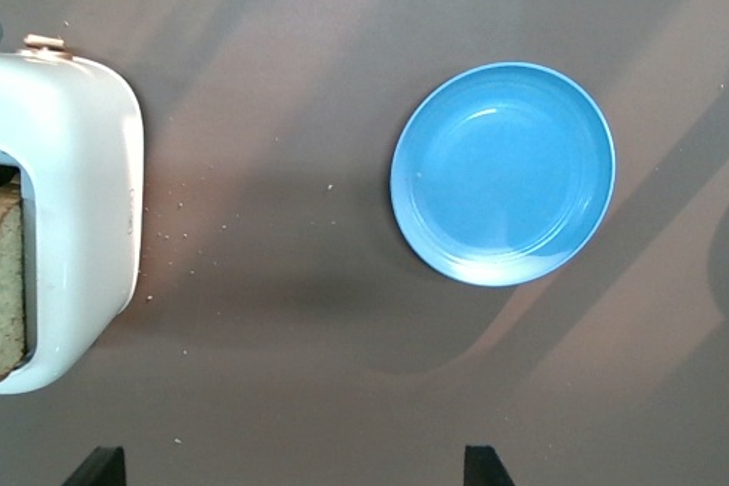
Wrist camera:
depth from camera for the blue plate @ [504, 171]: 52 cm
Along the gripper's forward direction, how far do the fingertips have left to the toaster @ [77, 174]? 20 cm
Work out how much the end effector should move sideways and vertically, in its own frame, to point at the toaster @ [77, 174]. left by 15 cm / up by 9 cm
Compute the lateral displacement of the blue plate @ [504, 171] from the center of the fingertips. right by 16 cm
